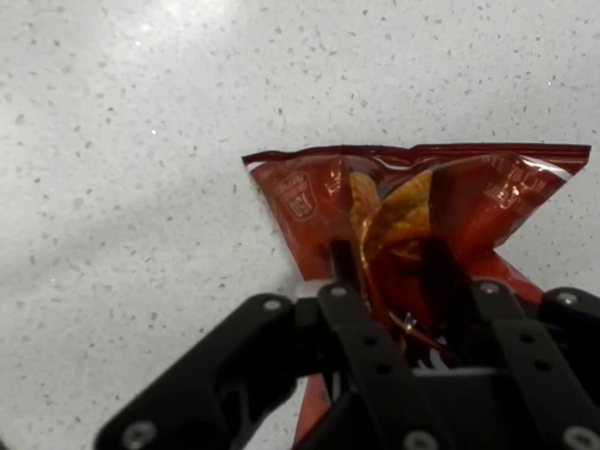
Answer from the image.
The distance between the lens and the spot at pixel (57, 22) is 7.0 inches.
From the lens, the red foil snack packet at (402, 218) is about 6.4 inches away.
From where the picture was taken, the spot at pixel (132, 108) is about 7.4 inches away.
